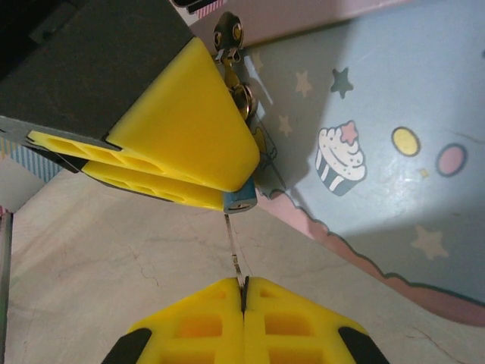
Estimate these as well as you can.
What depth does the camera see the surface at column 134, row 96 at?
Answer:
approximately 7.1 cm
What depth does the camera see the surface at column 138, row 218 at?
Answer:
approximately 31.5 cm
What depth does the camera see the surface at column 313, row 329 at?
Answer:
approximately 6.4 cm
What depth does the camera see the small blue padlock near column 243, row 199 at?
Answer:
approximately 9.6 cm
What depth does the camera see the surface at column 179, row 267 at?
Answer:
approximately 23.4 cm
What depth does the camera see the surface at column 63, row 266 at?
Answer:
approximately 33.4 cm
